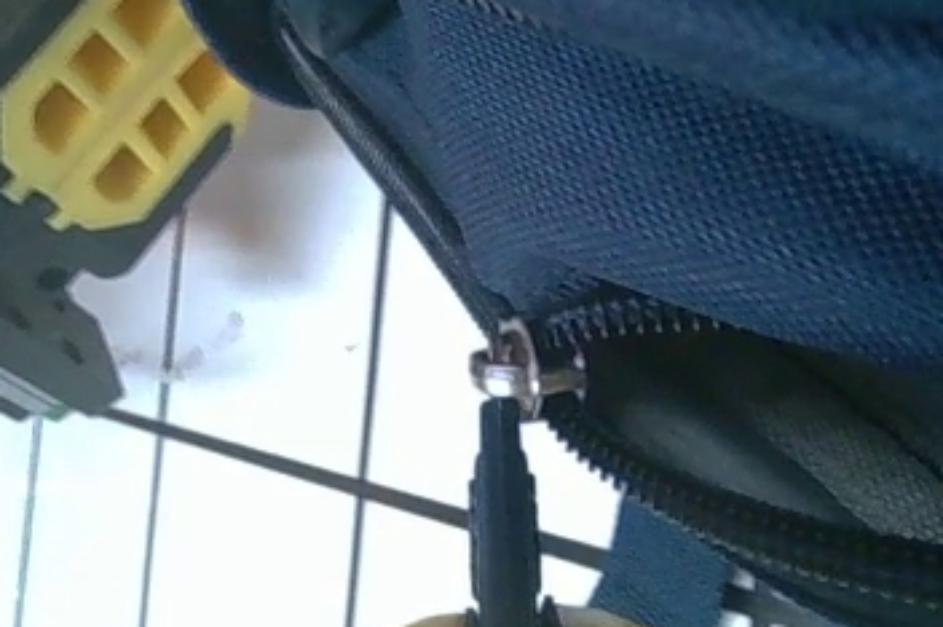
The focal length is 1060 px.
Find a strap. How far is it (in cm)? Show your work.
Position in the image: (668, 577)
Endpoints: (610, 552), (721, 606)
Apparent size = √((721 − 610)² + (606 − 552)²) = 123 px
Physical size ≈ 2.0 cm
Depth = focal length × physical size ÷ apparent size = 1060 × 2.0 ÷ 123 = 17.2 cm
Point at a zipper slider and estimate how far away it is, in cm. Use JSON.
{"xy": [507, 368], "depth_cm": 10.3}
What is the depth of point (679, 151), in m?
0.08
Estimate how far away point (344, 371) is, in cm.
23.3
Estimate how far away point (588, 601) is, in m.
0.17
